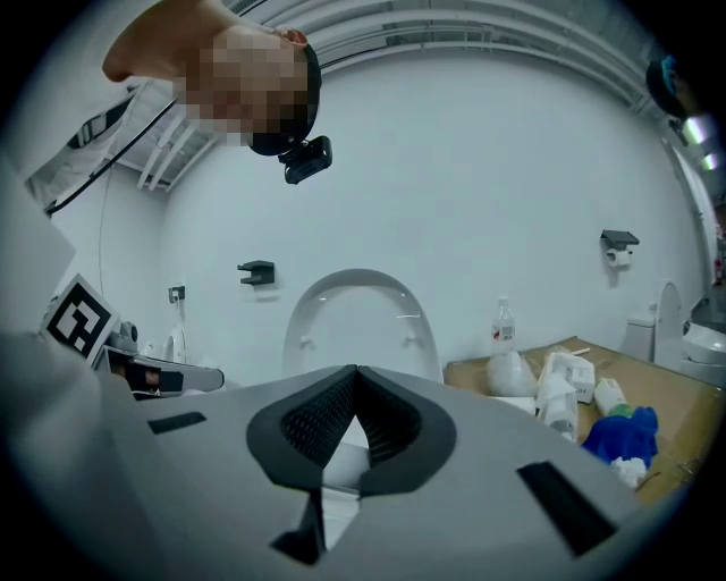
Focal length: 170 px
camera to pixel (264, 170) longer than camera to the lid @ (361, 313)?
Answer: Yes.
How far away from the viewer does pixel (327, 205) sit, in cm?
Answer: 70.1 cm.
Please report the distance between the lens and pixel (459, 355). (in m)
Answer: 0.522 m.
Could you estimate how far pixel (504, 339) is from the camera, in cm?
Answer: 38.4 cm.
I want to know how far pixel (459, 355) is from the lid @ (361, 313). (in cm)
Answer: 40.4 cm.
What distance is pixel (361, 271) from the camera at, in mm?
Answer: 397 mm.
